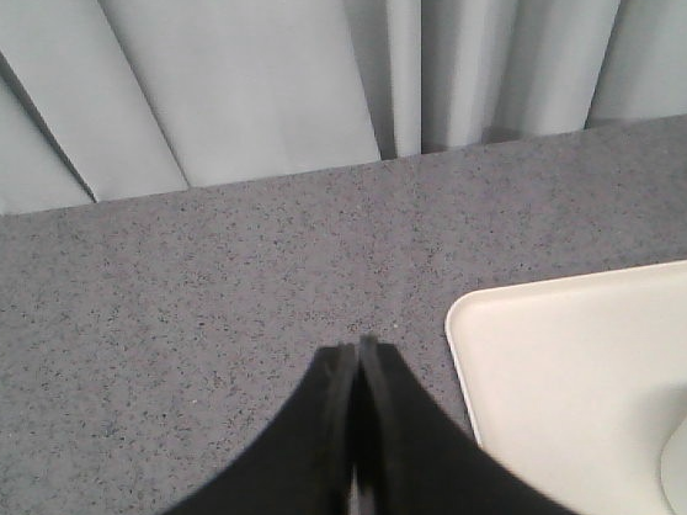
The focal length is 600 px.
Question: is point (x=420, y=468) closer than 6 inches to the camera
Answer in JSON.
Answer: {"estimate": true}

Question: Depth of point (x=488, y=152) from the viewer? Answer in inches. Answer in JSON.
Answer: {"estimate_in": 23.8}

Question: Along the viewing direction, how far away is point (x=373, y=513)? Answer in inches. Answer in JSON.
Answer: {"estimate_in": 3.4}

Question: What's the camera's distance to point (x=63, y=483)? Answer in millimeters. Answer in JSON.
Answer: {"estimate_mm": 423}

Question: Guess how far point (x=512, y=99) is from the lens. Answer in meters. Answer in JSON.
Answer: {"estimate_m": 0.621}

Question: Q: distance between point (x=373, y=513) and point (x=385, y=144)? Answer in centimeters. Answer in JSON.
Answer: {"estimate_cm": 54.6}

